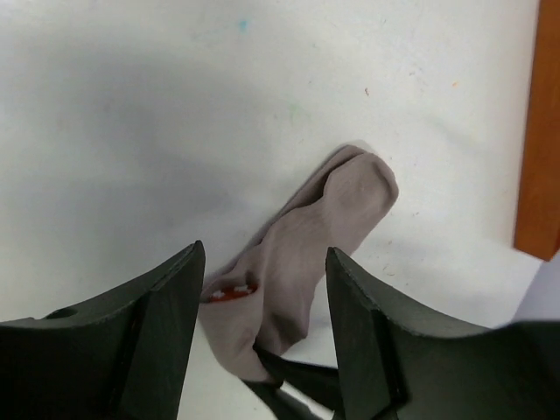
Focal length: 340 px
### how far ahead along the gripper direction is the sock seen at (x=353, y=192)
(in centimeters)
10.0

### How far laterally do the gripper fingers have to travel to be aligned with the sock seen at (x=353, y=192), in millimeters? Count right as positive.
+62

